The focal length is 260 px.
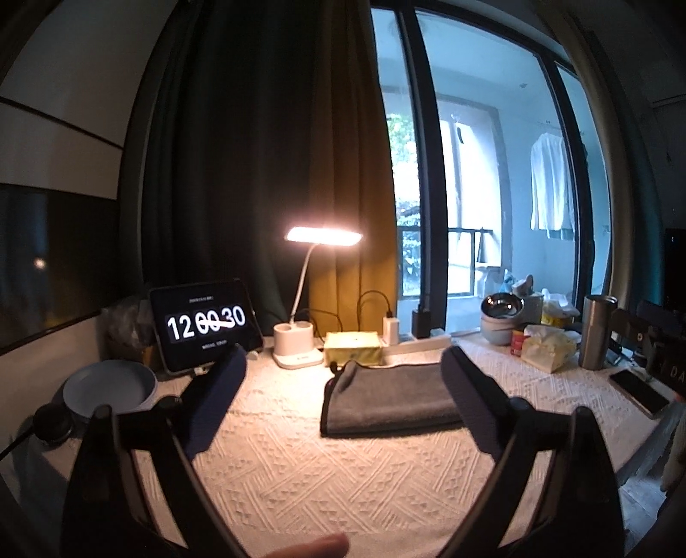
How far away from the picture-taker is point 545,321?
1.949ft

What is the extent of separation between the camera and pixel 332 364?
529 mm

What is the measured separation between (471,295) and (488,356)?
196.1 cm

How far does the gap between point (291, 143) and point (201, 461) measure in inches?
26.79

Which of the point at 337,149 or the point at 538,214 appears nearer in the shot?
the point at 337,149

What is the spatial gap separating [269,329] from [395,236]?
1.297ft

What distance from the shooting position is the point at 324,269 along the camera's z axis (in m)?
0.642

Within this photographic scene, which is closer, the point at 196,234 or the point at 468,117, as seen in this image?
the point at 196,234

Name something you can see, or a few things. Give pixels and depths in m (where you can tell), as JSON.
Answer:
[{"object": "tablet clock", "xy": [204, 323], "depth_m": 0.509}, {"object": "phone", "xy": [639, 393]}, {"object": "blue plate", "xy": [109, 391]}, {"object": "white textured tablecloth", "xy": [300, 464], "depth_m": 0.257}, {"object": "tissue box", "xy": [353, 346], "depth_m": 0.535}, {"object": "grey towel", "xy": [386, 397], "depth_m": 0.397}]

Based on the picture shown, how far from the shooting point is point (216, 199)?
58.9 cm

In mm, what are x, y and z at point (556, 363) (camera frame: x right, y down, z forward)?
(441, 173, 381)

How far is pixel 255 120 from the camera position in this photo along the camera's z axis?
0.532 m

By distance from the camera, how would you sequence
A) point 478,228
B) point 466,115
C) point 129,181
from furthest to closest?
point 478,228
point 466,115
point 129,181

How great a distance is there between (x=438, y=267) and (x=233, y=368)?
763mm

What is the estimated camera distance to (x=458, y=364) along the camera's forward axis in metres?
0.091

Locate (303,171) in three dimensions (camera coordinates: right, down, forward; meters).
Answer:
(-0.096, -0.273, 0.625)

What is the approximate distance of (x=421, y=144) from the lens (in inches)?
29.17

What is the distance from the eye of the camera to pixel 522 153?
68.47 inches
